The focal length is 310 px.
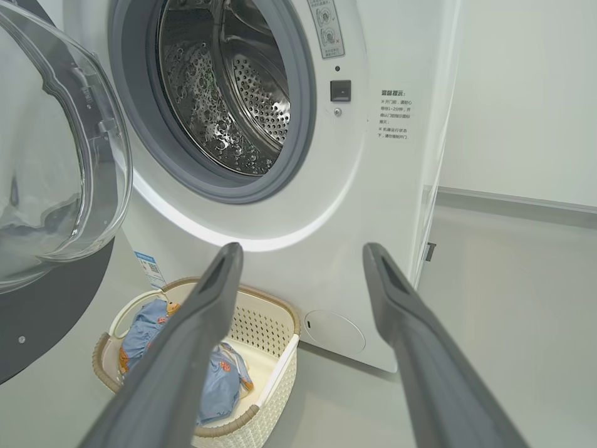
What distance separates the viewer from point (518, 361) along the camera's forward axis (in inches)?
20.81

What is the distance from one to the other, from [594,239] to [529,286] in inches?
12.27

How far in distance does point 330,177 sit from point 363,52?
0.437 ft

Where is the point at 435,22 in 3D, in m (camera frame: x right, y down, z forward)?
(0.110, -0.162, 0.258)

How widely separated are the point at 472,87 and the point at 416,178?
624mm

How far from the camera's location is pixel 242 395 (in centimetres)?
49.3

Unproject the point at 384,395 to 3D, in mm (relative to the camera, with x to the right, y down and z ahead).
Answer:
(143, 284, 493)

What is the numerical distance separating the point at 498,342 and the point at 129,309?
0.66m

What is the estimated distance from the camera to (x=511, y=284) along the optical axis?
27.40 inches

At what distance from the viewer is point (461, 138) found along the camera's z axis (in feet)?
2.80

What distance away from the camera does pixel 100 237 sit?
334 millimetres

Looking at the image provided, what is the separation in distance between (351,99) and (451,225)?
2.364 ft

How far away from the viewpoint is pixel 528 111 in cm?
76.2

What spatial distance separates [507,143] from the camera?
813mm

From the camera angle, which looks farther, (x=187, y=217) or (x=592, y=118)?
(x=592, y=118)

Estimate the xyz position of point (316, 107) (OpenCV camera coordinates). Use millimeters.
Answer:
(19, -130, 357)

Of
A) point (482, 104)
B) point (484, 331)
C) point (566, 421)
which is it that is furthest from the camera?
point (482, 104)

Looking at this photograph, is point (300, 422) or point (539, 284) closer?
point (300, 422)

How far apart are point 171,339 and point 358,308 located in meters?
0.42

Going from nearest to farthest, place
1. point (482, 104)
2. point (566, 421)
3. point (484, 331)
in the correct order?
1. point (566, 421)
2. point (484, 331)
3. point (482, 104)

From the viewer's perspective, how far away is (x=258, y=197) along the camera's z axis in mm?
446

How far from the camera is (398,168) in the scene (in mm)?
328

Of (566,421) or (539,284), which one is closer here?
(566,421)
